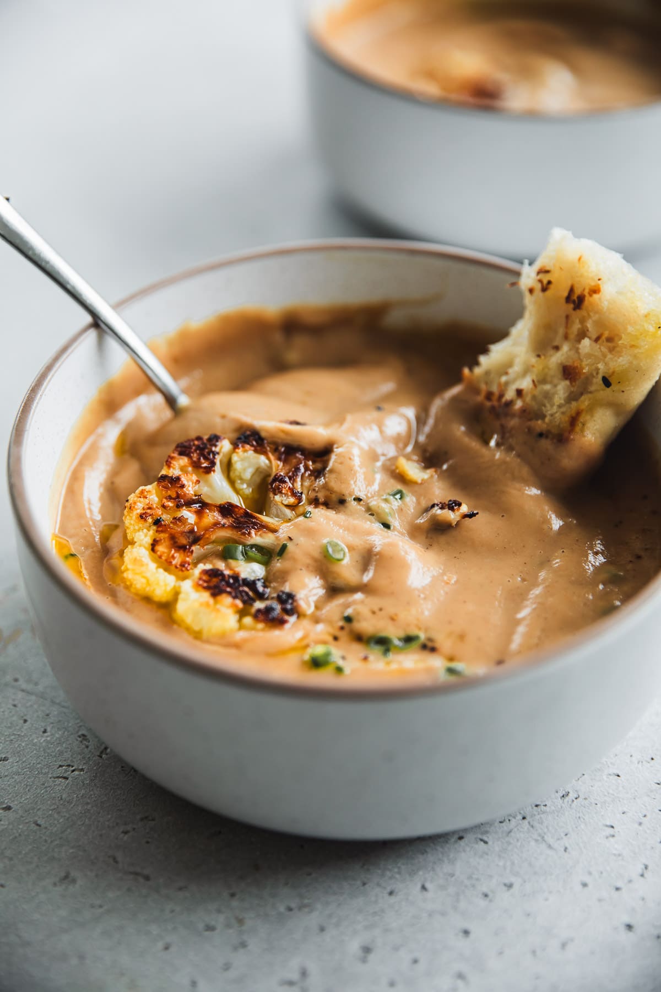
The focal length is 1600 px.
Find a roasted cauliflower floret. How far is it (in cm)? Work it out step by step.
Position in the image: (208, 535)
Opposite edges: (200, 636), (218, 436)
Size in the image = sqrt((218 - 200)^2 + (636 - 436)^2) = 201 px
Actual size ≈ 3.8 cm
Depth = focal length * actual size / size in the image = 1600 * 3.8 / 201 = 30.2 cm
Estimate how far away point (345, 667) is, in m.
0.275
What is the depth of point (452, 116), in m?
0.391
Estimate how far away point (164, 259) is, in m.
0.446
